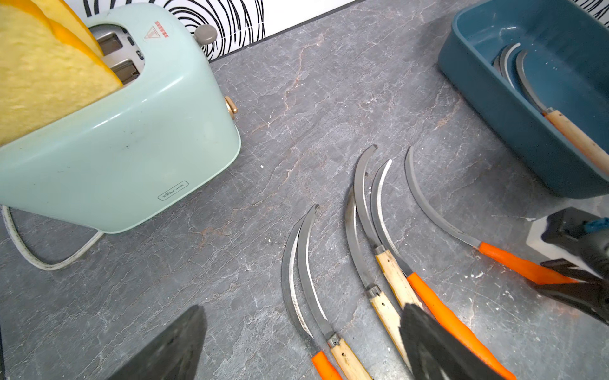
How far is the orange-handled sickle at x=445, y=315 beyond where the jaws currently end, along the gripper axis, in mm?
~108 mm

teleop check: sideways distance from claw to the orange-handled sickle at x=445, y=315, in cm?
Right 17.7 cm

